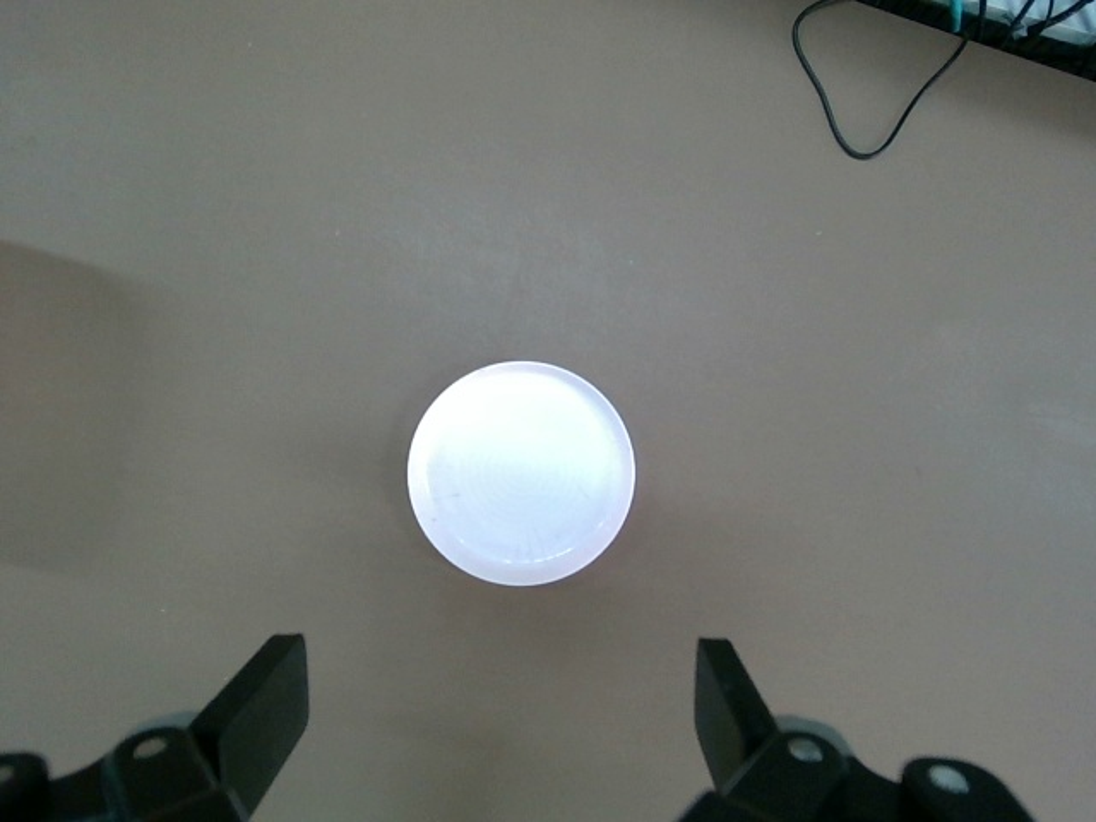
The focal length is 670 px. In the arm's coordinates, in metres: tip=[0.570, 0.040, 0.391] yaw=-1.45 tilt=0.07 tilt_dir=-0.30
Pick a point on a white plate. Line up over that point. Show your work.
White plate: pixel (519, 463)
Spot straight below the gripper: (522, 460)
Error right in the picture ≈ -0.001 m
Error up in the picture ≈ -0.002 m
Picture right, in the arm's axes = (cos(yaw), sin(yaw)) = (cos(-1.45), sin(-1.45)) = (0.121, -0.993)
Picture up, in the arm's axes = (-sin(yaw), cos(yaw)) = (0.993, 0.121)
Move = error right · picture right + error up · picture up = -0.001 · (0.121, -0.993) + (-0.002) · (0.993, 0.121) = (-0.002, 0.001) m
Goal = tip + move = (0.570, 0.040) + (-0.002, 0.001) = (0.568, 0.041) m
Length of the move = √((-0.002)² + 0.001²) = 0.002 m
Already lined up (within 0.02 m)? 0.002 < 0.02, so yes
